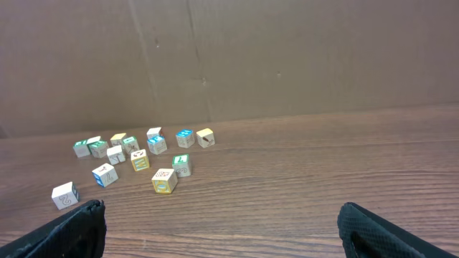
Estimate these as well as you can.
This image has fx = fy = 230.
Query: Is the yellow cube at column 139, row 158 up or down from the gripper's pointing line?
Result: down
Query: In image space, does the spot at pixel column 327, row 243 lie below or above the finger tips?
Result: below
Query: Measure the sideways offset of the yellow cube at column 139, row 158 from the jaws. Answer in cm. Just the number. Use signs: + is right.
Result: -18
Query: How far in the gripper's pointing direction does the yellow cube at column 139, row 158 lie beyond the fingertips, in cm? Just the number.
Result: 33
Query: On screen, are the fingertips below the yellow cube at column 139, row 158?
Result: yes
